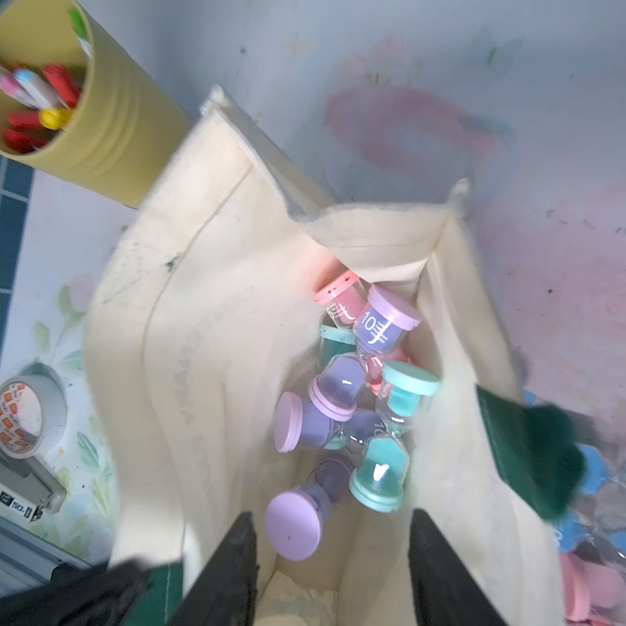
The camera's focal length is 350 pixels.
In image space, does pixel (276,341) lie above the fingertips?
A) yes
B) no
A
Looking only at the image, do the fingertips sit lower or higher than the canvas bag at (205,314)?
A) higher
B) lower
B
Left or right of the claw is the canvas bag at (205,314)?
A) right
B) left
B
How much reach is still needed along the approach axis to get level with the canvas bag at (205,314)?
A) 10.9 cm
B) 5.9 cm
A
